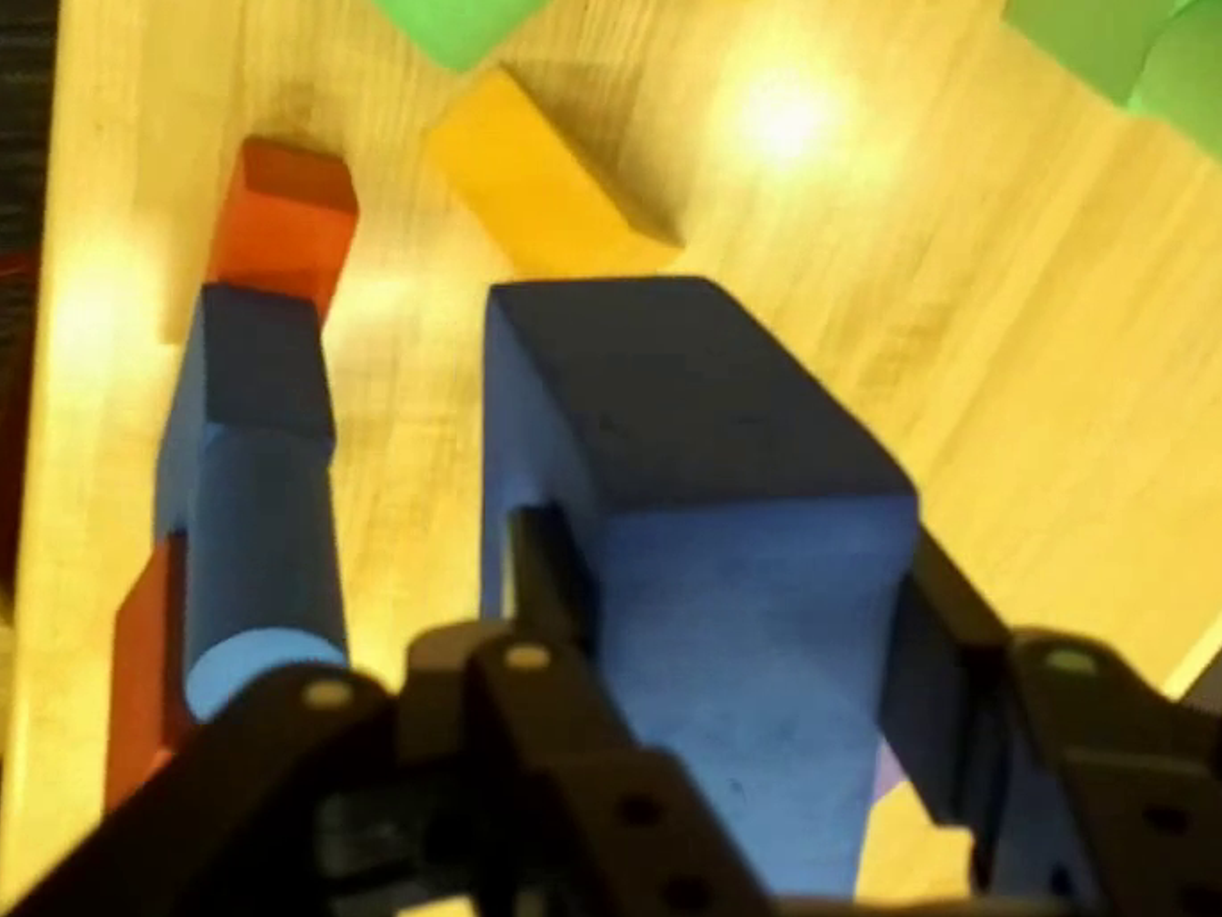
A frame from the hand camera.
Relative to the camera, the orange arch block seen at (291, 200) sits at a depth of 39.4 centimetres.
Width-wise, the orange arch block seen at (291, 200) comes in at 4.0 centimetres.
